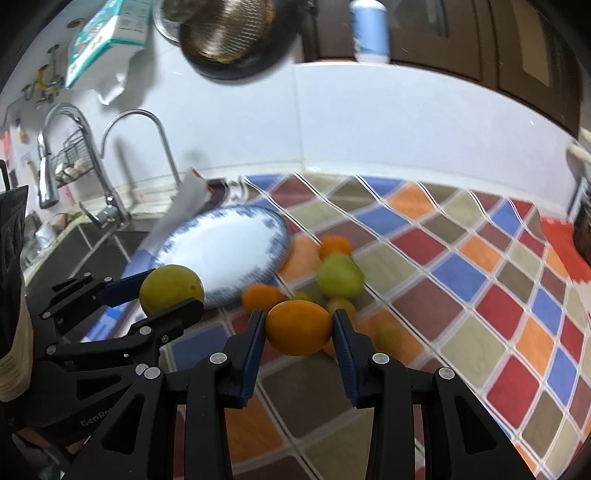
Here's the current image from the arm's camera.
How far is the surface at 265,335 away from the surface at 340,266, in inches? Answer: 5.0
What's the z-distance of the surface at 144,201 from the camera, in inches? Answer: 20.5
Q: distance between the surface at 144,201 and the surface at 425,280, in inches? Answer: 26.4
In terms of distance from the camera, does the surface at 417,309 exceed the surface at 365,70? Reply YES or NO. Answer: NO
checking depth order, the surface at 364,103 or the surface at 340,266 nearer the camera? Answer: surface at 340,266
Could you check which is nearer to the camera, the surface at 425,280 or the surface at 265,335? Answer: surface at 265,335
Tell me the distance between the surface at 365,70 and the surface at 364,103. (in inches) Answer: 2.4
